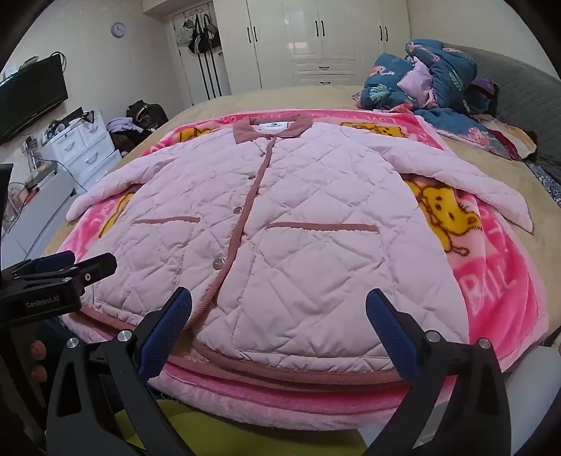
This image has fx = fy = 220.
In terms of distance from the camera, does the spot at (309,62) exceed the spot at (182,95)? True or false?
False.

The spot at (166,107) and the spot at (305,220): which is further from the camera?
The spot at (166,107) is more distant.

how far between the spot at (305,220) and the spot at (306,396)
roughly 8.3 inches

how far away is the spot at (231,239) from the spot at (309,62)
About 107.1 inches.

